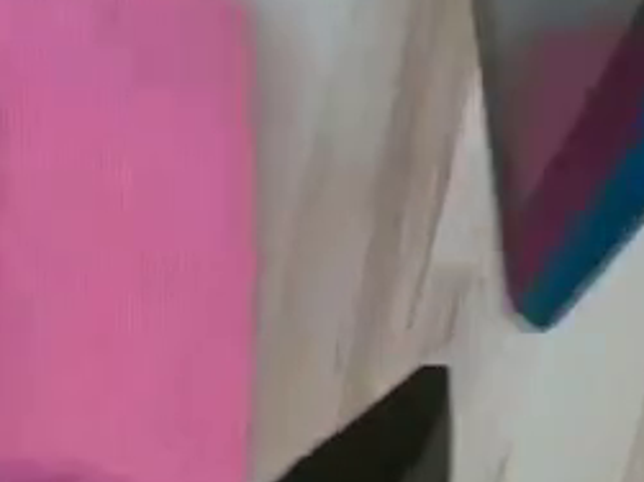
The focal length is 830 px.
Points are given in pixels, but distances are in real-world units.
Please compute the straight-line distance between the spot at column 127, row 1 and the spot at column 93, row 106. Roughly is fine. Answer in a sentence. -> It's about 1 inch.
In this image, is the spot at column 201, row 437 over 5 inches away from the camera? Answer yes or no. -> yes
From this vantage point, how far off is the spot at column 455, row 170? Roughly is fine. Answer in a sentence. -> The depth is 10 inches.
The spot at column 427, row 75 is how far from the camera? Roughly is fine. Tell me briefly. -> Around 10 inches.
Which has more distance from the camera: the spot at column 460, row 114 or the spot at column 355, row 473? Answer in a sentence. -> The spot at column 460, row 114 is the farther one.
